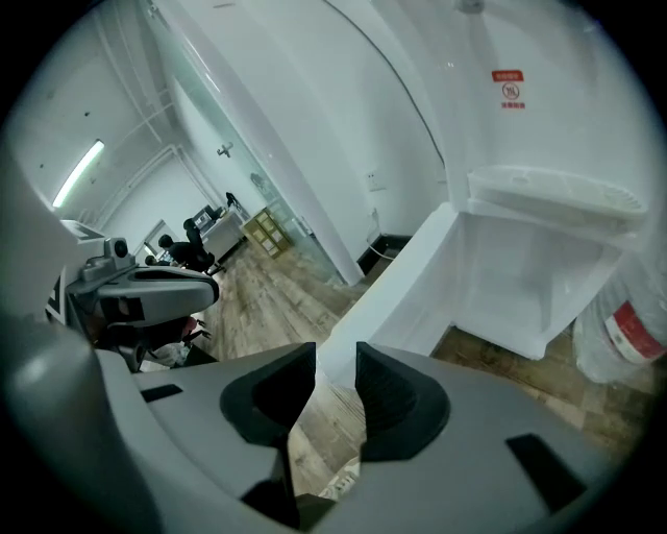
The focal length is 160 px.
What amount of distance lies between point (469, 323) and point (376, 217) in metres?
0.561

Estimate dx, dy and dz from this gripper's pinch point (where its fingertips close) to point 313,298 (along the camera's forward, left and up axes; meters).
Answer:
(0.747, 0.113, -0.117)

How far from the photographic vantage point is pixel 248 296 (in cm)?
130.7

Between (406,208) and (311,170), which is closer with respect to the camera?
(311,170)

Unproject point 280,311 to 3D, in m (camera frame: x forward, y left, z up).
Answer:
(0.925, 0.332, -0.267)

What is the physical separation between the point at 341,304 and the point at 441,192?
1.961 ft

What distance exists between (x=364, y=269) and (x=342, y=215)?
0.285m

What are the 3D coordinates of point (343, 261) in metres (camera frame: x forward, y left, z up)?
(0.687, -0.037, 0.029)

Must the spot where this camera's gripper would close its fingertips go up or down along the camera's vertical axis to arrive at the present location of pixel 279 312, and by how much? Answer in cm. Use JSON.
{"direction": "down", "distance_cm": 22.0}

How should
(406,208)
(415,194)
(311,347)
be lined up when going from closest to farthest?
1. (311,347)
2. (415,194)
3. (406,208)

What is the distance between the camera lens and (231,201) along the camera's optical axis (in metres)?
2.737

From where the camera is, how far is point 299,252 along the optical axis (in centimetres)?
135.8

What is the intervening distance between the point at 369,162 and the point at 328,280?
0.621m

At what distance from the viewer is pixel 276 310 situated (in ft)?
3.128

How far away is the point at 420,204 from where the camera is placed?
0.506m

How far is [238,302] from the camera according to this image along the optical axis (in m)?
1.335

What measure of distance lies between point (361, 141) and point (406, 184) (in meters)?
0.221

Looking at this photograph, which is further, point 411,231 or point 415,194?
point 411,231

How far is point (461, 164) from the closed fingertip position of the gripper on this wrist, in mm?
245

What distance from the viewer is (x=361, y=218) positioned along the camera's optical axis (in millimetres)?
679

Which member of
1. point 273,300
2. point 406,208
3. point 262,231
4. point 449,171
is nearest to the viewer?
point 449,171

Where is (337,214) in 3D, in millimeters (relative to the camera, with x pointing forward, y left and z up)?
(605, -9, 212)

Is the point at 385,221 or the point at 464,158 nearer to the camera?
the point at 464,158

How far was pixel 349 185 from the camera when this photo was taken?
0.597 m

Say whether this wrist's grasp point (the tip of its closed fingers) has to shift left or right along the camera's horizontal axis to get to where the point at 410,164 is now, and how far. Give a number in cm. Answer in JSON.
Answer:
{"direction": "right", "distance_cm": 24.5}

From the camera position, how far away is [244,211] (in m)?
2.929

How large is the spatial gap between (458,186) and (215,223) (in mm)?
3879
